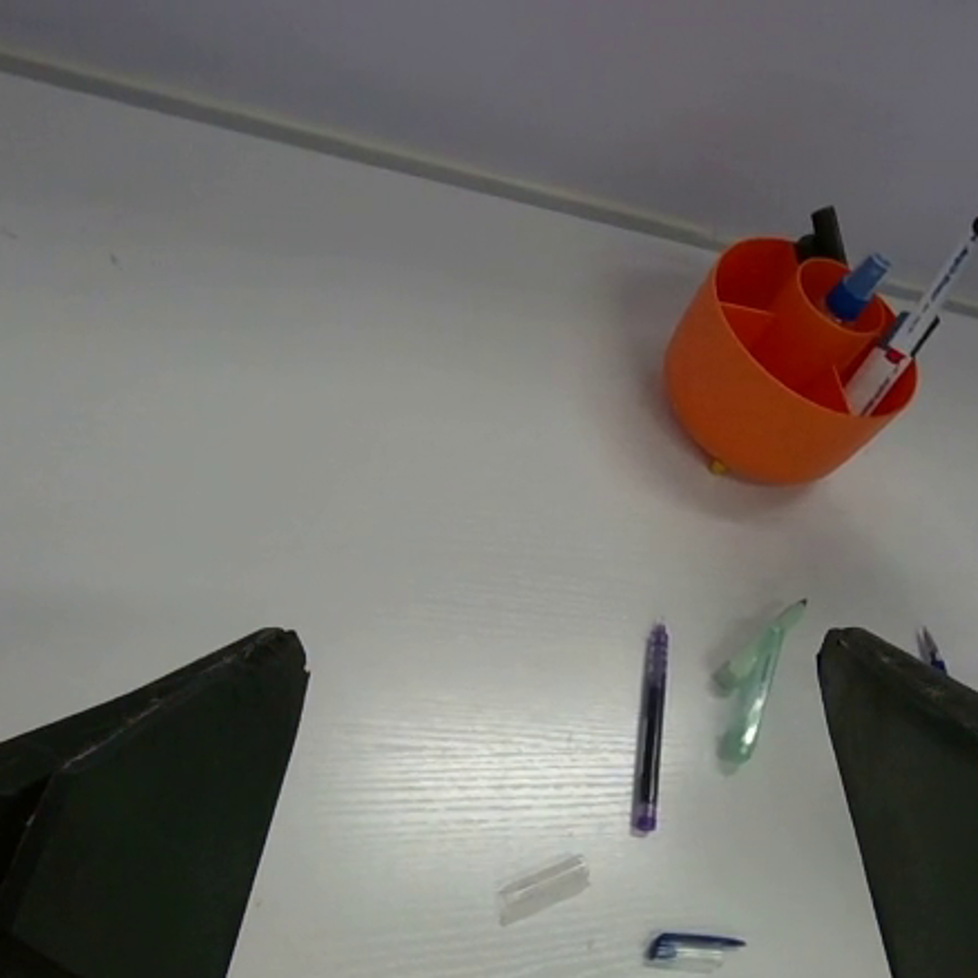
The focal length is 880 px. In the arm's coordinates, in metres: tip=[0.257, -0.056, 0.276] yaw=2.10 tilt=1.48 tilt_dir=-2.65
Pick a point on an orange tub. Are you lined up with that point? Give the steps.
Orange tub: pixel (766, 391)
Spot straight below the gripper: (346, 925)
Gap right in the picture ≈ 0.183 m
Gap up in the picture ≈ 0.283 m
Picture right, in the arm's axes = (cos(yaw), sin(yaw)) = (cos(2.10), sin(2.10)) = (-0.505, 0.863)
Picture up, in the arm's axes = (-sin(yaw), cos(yaw)) = (-0.863, -0.505)
Move = gap right × picture right + gap up × picture up = 0.183 × (-0.505, 0.863) + 0.283 × (-0.863, -0.505) = (-0.337, 0.015) m
Goal = tip + move = (0.257, -0.056) + (-0.337, 0.015) = (-0.080, -0.041) m
Distance to move = √((-0.337)² + 0.015²) = 0.337 m
Lined up (within 0.02 m)? 0.337 ≥ 0.02, so no
